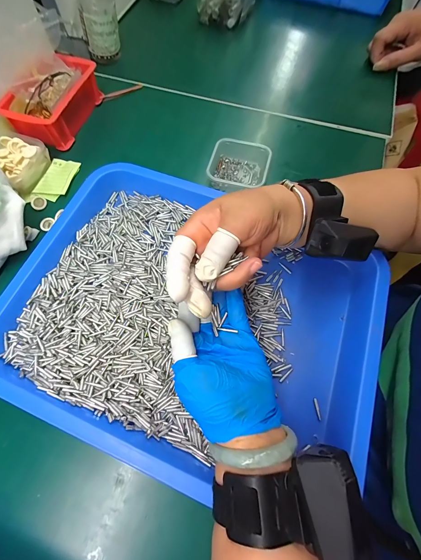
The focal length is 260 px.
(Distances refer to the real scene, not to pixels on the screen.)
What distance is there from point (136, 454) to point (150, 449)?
1.4 centimetres

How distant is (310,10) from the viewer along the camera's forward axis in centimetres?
59.4

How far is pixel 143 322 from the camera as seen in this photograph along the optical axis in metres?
0.284

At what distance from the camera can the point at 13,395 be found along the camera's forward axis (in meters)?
0.234

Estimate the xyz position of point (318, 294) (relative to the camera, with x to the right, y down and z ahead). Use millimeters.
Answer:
(127, 16, 316)

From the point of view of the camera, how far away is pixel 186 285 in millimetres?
181

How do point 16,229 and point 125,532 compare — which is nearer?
point 125,532

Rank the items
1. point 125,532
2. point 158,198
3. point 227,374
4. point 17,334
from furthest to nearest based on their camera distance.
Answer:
1. point 158,198
2. point 17,334
3. point 125,532
4. point 227,374

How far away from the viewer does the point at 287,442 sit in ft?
0.629

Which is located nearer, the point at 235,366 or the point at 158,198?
the point at 235,366

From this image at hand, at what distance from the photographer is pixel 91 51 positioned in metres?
0.454

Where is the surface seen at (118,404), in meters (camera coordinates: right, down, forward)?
(-0.091, 0.121, 0.253)

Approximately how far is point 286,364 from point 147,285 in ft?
0.582

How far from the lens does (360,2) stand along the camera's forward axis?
579 mm

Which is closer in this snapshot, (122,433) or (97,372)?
(122,433)

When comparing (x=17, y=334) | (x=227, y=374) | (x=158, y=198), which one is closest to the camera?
(x=227, y=374)

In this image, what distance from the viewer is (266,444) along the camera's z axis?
0.615 feet

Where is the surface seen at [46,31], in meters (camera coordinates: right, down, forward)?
(-0.262, -0.396, 0.382)

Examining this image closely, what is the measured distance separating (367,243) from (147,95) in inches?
17.14

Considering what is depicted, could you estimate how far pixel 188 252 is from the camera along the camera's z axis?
19.8 centimetres

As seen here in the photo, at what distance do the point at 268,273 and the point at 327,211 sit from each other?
0.334 ft

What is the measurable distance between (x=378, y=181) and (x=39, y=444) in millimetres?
446
